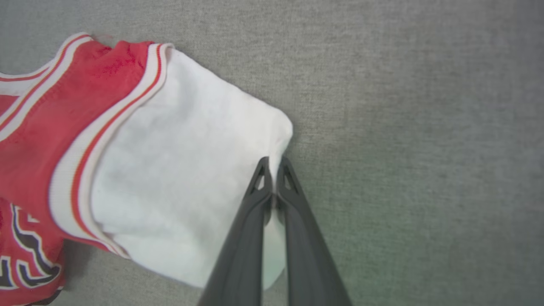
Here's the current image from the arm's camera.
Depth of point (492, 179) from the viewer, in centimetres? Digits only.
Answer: 8.8
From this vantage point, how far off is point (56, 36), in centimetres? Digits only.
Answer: 16.5
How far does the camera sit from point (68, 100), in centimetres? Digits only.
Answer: 12.6
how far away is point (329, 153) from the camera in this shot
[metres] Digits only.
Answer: 0.104
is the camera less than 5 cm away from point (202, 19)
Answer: nope
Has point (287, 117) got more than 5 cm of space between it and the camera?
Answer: yep
